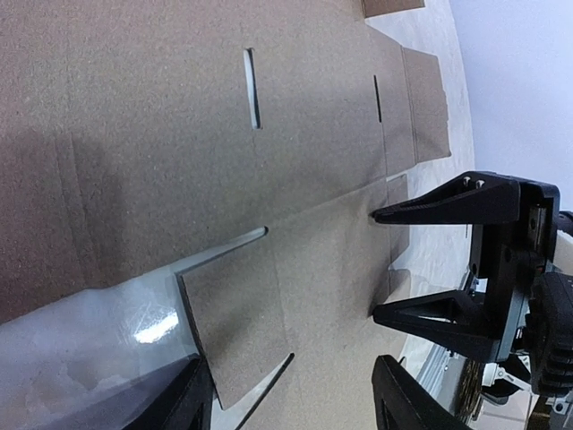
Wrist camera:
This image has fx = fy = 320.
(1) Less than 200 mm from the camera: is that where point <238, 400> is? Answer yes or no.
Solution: yes
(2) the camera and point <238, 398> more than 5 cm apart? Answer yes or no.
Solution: yes
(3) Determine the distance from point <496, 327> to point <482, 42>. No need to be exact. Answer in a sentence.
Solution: A straight line from point <496, 327> to point <482, 42> would be 59 cm long.
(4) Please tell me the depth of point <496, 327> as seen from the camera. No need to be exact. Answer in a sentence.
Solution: The depth of point <496, 327> is 15 cm.
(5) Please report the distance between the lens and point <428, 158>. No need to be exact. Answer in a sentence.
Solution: Point <428, 158> sits 26 cm from the camera.
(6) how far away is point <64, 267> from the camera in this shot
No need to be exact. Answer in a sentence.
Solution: The camera sees point <64, 267> at a depth of 6 cm.
